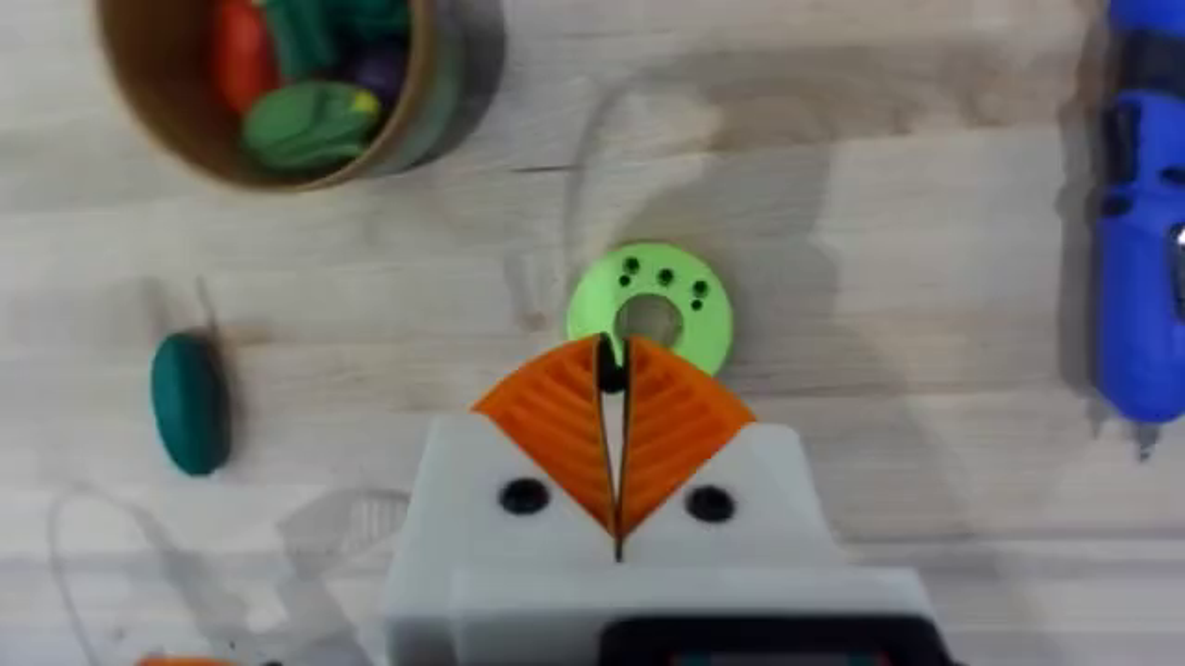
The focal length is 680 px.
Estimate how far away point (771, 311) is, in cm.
37.1
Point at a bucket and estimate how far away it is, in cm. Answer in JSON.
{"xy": [158, 30], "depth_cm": 29.6}
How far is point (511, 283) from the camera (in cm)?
38.3
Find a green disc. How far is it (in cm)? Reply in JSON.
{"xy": [648, 269], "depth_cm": 35.3}
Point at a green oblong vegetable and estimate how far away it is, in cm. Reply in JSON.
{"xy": [191, 409], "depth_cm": 39.2}
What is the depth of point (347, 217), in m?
0.386
